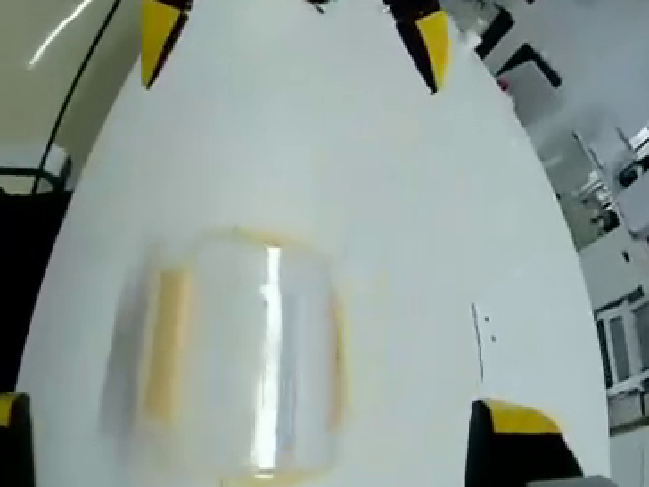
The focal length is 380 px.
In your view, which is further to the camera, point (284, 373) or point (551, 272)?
point (551, 272)

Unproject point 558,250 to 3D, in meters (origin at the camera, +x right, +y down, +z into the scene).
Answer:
(0.636, 0.020, 0.868)

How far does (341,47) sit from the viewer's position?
766mm

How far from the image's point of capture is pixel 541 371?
594mm

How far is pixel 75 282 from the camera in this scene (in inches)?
11.32

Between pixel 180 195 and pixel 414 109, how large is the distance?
1.896ft

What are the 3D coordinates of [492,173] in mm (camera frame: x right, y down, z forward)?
(409, -160, 829)

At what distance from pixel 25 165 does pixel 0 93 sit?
108.7 cm

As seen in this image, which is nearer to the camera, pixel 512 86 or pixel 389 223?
pixel 389 223

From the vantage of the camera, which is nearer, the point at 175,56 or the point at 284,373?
the point at 284,373

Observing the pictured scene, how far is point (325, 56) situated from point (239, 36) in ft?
0.61

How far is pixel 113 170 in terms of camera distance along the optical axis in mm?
359

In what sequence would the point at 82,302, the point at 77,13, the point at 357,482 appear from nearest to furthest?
the point at 82,302 < the point at 357,482 < the point at 77,13

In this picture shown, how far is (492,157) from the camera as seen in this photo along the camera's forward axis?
883 mm

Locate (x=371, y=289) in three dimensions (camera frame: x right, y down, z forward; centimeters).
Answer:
(6.0, 5.7, 46.4)

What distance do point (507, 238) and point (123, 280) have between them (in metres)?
0.70

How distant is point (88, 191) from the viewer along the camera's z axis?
33.2 cm

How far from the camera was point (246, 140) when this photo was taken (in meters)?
0.48

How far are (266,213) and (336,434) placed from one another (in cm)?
26.0

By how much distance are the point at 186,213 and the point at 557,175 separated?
10.151 ft

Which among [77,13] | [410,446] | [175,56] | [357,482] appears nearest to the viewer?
[357,482]

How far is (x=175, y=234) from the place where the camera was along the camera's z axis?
1.195ft

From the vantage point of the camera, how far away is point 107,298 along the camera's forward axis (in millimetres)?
299
